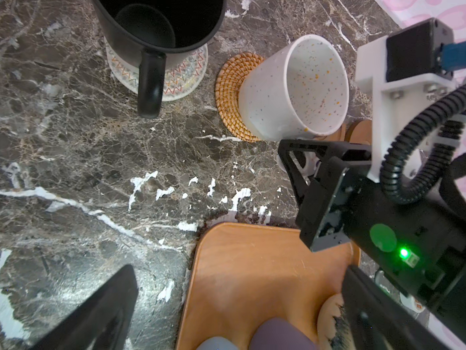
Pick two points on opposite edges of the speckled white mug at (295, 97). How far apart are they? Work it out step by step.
Real size ≈ 11.6 cm
Opposite edges: (248, 128), (344, 67)
Apparent size = √((344 - 248)² + (128 - 67)²) = 114 px
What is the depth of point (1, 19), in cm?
18.2
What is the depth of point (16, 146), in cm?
18.8
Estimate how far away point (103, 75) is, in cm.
21.7
